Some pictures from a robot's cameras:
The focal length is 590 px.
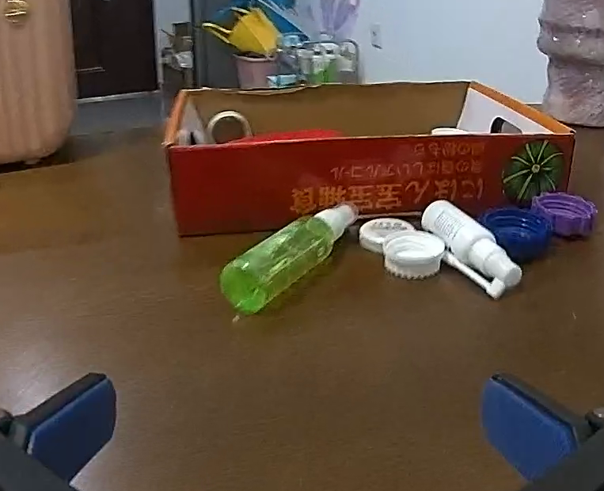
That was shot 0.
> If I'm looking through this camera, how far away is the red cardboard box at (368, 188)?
44.1 centimeters.
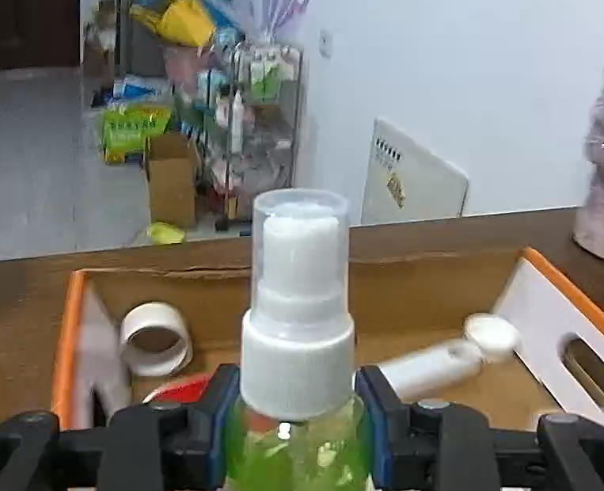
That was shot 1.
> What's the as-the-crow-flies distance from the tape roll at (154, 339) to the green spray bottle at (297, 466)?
27.4 centimeters.
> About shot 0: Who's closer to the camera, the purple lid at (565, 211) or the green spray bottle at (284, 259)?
The green spray bottle.
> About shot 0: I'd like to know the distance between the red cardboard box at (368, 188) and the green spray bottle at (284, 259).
11.7 centimeters.
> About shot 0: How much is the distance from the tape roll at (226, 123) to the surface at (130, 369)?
37.0 centimeters.
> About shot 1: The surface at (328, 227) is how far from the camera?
10.5 centimeters.
